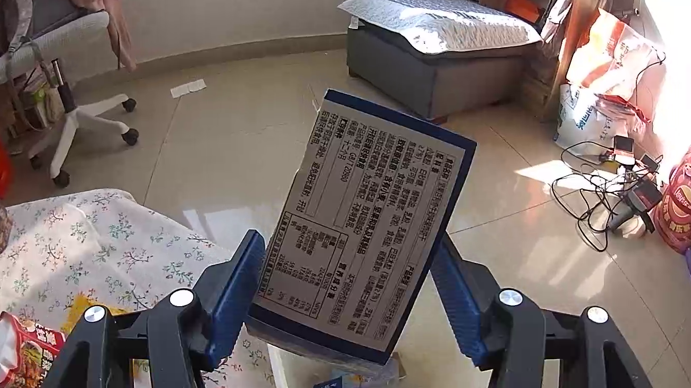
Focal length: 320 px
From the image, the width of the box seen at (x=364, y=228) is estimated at 5 cm.
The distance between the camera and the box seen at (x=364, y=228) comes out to 10 cm.
